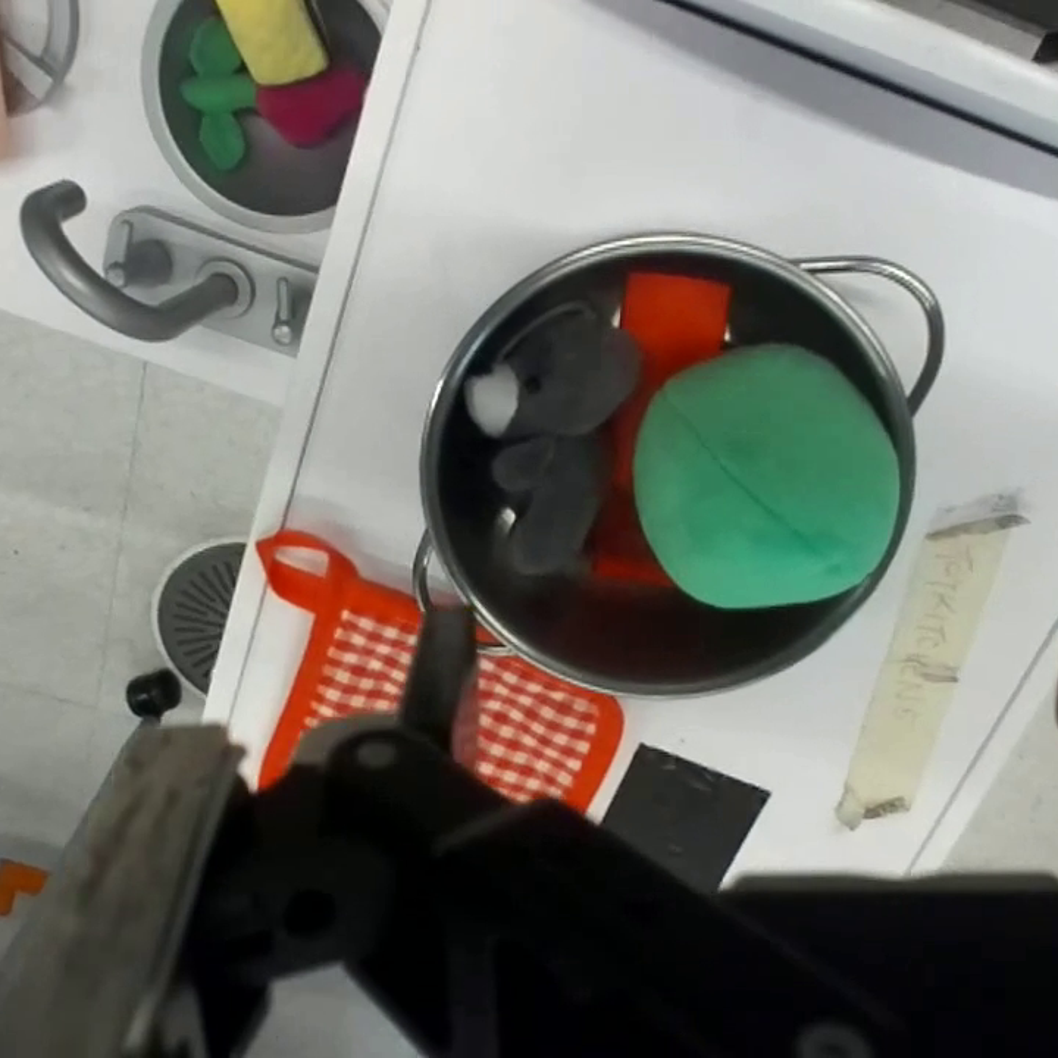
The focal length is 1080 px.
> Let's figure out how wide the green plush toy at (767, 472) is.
0.061 m.
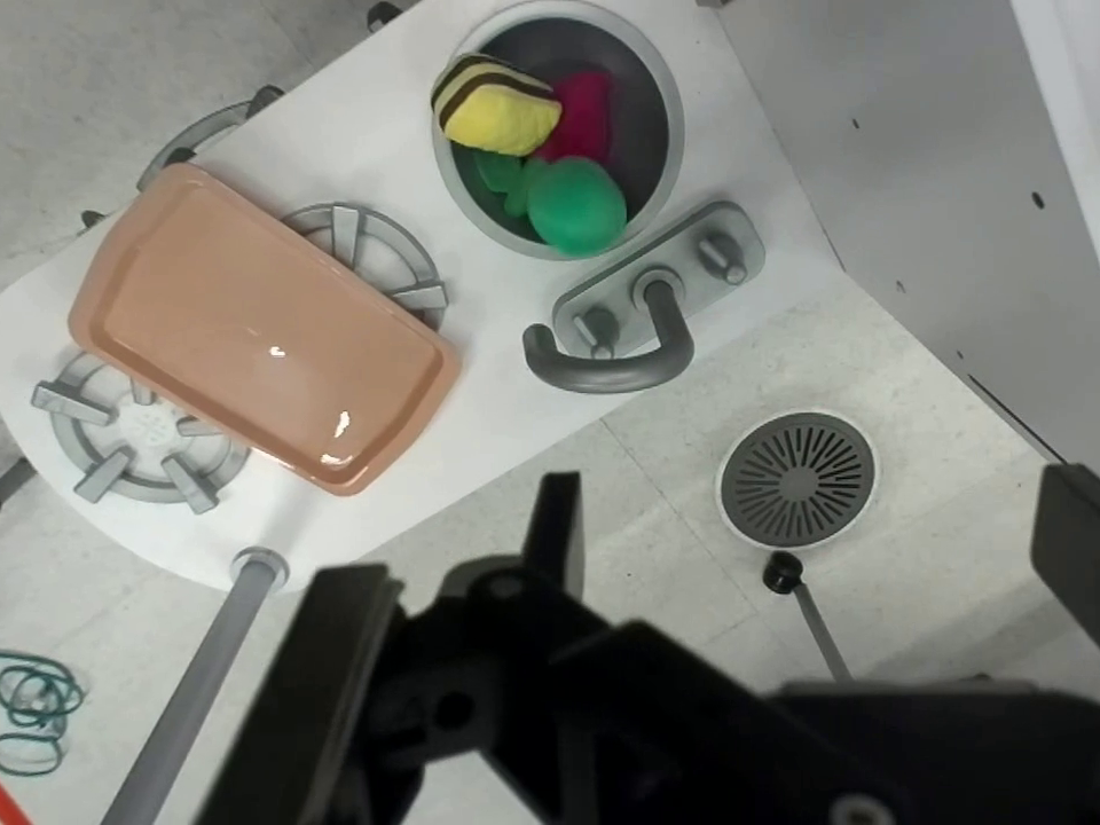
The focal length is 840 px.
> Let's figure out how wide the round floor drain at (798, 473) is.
0.227 m.
